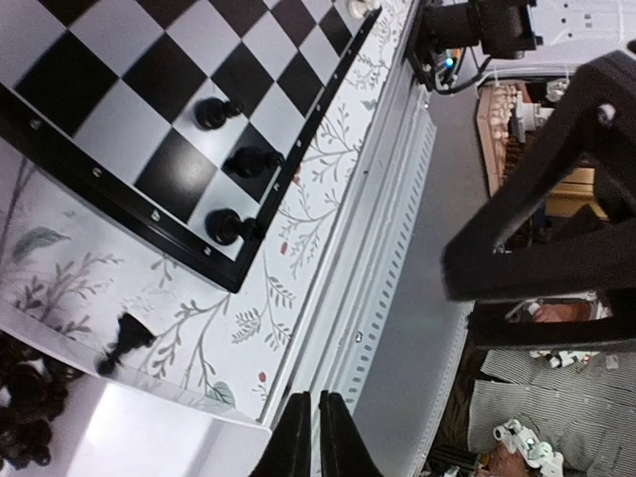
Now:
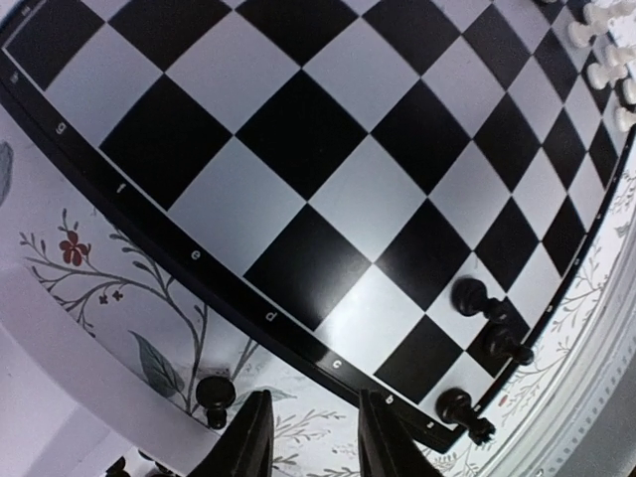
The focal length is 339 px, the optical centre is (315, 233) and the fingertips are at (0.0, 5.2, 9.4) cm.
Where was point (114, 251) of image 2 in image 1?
out of view
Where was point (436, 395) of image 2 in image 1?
[202, 215]
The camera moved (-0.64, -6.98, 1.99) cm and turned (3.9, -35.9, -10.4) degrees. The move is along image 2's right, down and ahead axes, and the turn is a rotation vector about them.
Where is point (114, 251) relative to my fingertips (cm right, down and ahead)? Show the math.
Same point in image 1: out of view, so can't triangulate
Depth ≈ 11.0 cm
Right of the camera ≈ -7.4 cm
Down from the camera ≈ 0.7 cm
Offset = (right, down, depth) - fingertips = (-7.4, 0.7, 11.0) - (0.0, 5.2, 9.4) = (-7.4, -4.5, 1.6) cm
Between the fingers? no
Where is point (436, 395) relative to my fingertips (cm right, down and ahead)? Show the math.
Same point in image 1: (202, 215)
Lens distortion: too large to triangulate
Depth ≈ 13.2 cm
Right of the camera ≈ 5.4 cm
Down from the camera ≈ 7.1 cm
Offset = (right, down, depth) - fingertips = (5.4, 7.1, 13.2) - (0.0, 5.2, 9.4) = (5.4, 1.9, 3.8) cm
Between the fingers? no
